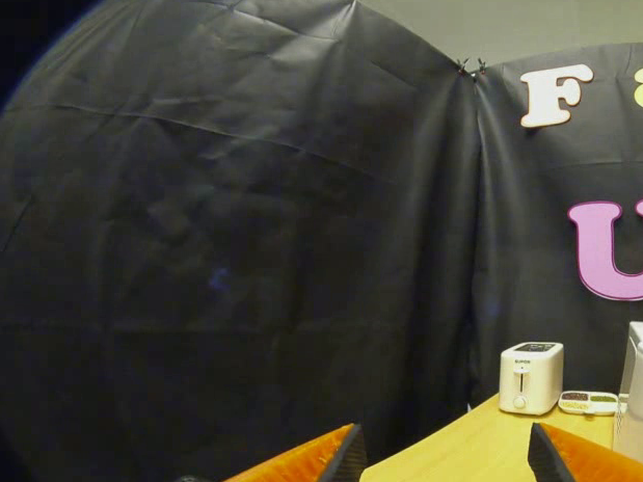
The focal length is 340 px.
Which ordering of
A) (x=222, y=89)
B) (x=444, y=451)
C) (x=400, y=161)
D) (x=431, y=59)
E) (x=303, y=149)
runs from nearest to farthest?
1. (x=444, y=451)
2. (x=222, y=89)
3. (x=303, y=149)
4. (x=400, y=161)
5. (x=431, y=59)

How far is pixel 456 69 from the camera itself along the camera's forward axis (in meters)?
1.036

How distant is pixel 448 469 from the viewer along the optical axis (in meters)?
0.358

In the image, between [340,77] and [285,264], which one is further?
[340,77]

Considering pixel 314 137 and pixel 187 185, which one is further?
pixel 314 137

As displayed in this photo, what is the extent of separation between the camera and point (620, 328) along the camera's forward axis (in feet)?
1.747

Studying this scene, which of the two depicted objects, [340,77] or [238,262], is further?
[340,77]

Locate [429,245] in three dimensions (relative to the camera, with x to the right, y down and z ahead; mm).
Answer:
(269, 11, 800)

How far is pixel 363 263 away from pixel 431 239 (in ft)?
0.793

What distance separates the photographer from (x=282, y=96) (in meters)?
0.614

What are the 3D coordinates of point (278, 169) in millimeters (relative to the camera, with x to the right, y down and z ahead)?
(-84, -146, 599)

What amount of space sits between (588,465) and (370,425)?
0.651 m

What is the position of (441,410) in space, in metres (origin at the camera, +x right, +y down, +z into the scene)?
(0.297, 0.525, 0.748)

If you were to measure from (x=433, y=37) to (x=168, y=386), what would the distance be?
4.957 ft

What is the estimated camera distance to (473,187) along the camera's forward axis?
0.927 m

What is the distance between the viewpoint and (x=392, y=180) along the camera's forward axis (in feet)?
2.479

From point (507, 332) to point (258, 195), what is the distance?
2.516 feet

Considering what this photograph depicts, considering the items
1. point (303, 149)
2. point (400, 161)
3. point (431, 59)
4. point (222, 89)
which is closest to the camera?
point (222, 89)

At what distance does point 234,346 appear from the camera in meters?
0.507

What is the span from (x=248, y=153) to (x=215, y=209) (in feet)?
0.415

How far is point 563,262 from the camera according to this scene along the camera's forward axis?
2.309 feet

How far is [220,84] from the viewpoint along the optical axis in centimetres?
54.4

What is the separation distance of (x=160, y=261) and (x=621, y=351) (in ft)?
3.306
